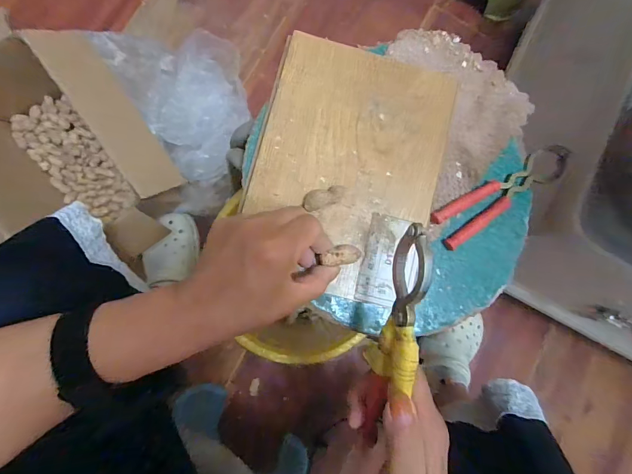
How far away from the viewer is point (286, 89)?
309 millimetres

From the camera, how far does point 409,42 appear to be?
0.327 m

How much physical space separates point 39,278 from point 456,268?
0.412 meters

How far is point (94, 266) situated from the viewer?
0.410m

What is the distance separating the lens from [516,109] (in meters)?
0.334

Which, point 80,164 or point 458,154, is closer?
point 458,154

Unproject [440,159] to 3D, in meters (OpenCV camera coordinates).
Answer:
(0.116, -0.073, 0.312)

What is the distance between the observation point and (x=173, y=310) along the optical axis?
0.788 ft

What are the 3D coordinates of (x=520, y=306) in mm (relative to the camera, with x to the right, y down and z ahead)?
(480, 161, 801)

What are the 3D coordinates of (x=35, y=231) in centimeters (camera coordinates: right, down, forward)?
(-27.8, -0.6, 34.6)

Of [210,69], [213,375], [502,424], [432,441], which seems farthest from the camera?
[213,375]

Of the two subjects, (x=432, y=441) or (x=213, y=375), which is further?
(x=213, y=375)

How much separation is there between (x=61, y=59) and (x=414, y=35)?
47.5cm

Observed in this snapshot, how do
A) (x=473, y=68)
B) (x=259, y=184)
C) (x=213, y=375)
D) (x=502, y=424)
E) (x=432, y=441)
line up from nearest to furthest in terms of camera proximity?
(x=432, y=441)
(x=259, y=184)
(x=473, y=68)
(x=502, y=424)
(x=213, y=375)

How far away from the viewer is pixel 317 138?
1.011 ft

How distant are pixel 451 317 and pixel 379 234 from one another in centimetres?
10.1

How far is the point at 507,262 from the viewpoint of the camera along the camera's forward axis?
327mm

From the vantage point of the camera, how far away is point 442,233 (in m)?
0.322

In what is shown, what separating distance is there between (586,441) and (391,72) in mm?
1029

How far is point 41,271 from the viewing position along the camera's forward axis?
0.355 m

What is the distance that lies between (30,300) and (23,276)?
1.04 inches

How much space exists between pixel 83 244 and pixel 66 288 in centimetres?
5.0

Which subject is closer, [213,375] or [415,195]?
[415,195]
